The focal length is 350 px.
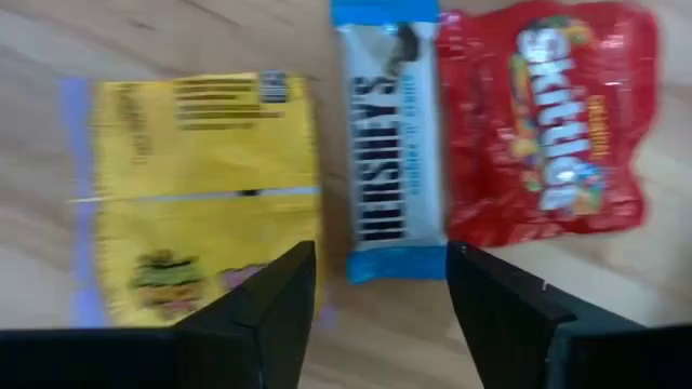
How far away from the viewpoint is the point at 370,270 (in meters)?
0.117

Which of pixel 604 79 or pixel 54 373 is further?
pixel 604 79

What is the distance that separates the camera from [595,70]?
11.1 centimetres

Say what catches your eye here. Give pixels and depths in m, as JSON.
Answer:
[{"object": "yellow packet", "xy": [194, 184], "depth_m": 0.108}, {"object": "blue-and-white bar", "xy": [389, 162], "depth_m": 0.112}, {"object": "red packet", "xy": [546, 118], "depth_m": 0.112}]

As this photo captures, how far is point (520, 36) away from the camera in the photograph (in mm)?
110

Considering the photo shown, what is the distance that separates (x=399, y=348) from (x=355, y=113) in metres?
0.083

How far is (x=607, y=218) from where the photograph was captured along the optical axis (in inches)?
4.73

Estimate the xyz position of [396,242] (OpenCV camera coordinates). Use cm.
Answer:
(1.4, 1.6, 11.6)

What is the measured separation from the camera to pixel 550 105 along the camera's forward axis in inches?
4.38

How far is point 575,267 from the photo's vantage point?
0.411 feet

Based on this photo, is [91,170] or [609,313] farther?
[91,170]

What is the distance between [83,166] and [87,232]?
22 mm

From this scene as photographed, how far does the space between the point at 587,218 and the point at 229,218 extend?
0.119 metres

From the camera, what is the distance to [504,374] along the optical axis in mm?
74

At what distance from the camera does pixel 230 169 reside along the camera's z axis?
0.108 metres

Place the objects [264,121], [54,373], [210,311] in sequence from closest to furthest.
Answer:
[54,373], [210,311], [264,121]

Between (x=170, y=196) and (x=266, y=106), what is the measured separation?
41 mm

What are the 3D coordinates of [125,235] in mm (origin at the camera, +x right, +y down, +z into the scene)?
(-71, 13, 109)
